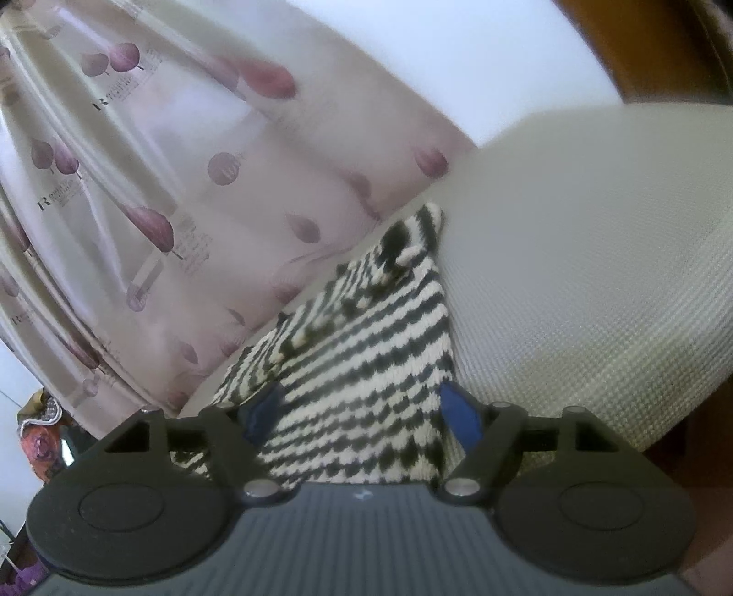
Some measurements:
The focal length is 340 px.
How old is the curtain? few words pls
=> Can't tell from the photo.
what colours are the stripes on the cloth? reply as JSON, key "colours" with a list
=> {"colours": ["black", "white"]}
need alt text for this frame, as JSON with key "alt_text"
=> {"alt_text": "Tilted view past a dark gripper of a striped cloth lying on a pale woven surface, with a patterned curtain behind."}
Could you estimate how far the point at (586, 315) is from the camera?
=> 15.5 cm
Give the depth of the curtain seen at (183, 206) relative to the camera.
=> 70.3 cm
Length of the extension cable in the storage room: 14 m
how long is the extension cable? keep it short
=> 14 m
